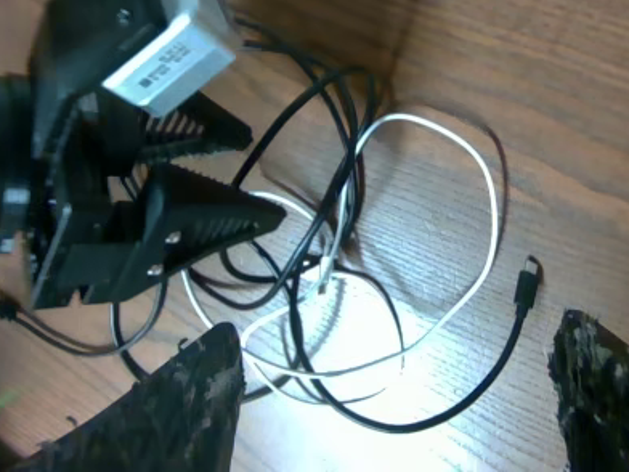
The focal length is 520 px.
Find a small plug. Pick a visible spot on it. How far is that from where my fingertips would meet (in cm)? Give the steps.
Where the fingertips would meet: at (383, 372), depth ≈ 9.5 cm
Small plug: at (527, 286), depth ≈ 30.7 cm
Forward = object depth - fingertip depth = 30.7 - 9.5 = 21.2 cm
Right of the fingertips ≈ 8.4 cm
Down from the fingertips ≈ 2.8 cm
Straight-line distance = sqrt(forward^2 + right^2 + down^2) = sqrt(21.2^2 + 8.4^2 + 2.8^2) = 23.0 cm
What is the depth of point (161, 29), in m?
0.156
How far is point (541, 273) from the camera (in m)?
0.307
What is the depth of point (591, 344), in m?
0.087
